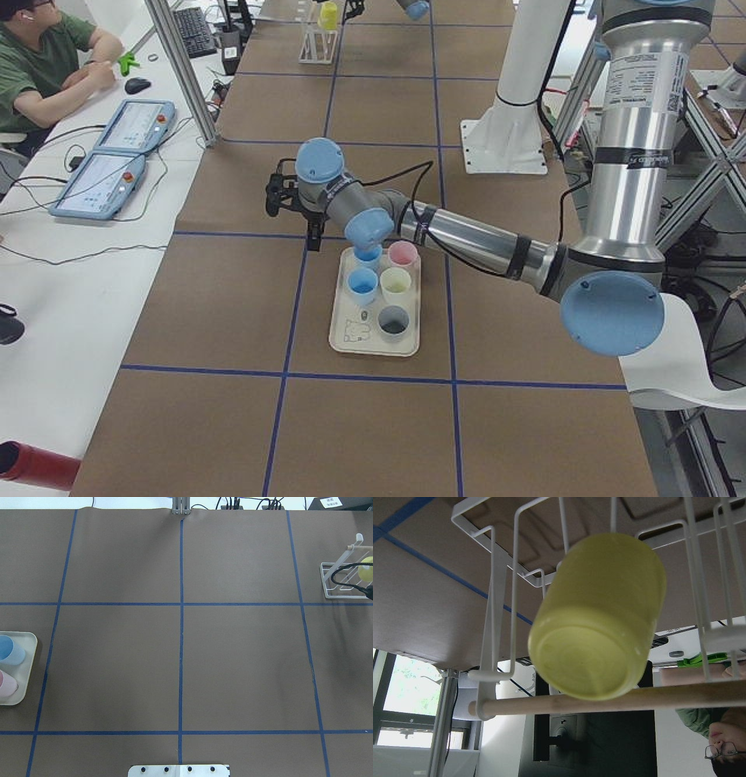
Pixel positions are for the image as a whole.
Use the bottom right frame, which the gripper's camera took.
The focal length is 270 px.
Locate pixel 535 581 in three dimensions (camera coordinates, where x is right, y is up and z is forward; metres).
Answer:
(-0.031, 0.069, 0.340)

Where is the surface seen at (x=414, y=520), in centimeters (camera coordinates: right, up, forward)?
(-14.0, 11.1, 25.8)

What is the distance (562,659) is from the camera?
119mm

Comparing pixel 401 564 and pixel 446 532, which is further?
pixel 401 564

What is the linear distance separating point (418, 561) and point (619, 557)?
28.3 cm

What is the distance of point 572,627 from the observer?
0.107 metres

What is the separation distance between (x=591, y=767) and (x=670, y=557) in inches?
18.32

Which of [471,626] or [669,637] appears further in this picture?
[669,637]

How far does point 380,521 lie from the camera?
10.22 inches

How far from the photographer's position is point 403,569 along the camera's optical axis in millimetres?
331

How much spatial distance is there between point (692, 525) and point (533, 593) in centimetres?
25.8

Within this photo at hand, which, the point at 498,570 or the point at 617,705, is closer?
the point at 617,705

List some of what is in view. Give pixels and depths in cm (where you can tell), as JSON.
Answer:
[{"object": "white wire rack", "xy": [499, 613]}, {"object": "yellow cup", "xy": [600, 613], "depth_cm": 10.3}]

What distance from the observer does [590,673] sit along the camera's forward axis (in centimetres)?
11.9

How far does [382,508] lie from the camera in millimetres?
245

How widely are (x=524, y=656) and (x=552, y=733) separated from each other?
0.788 feet

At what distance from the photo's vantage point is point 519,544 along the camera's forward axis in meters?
0.287

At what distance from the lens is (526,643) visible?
56.0 cm
